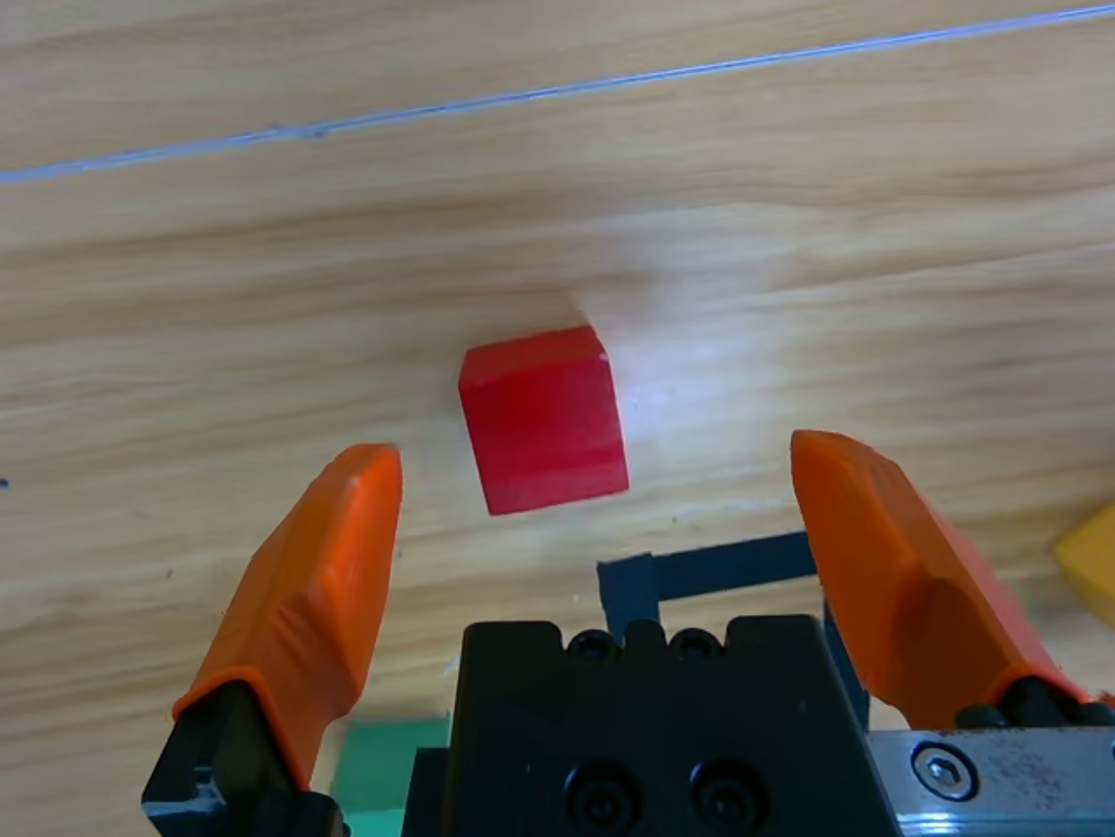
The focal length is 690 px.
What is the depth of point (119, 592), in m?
0.238
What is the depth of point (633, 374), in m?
0.222
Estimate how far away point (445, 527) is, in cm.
23.7
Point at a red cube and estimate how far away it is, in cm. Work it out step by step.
Pixel: (535, 393)
Edges: (471, 434), (615, 406)
Apparent span = sqrt((615 - 471)**2 + (434 - 406)**2) = 147 px
Real span ~ 3.9 cm
Depth = focal length * real span / apparent span = 690 * 3.9 / 147 = 18.3 cm
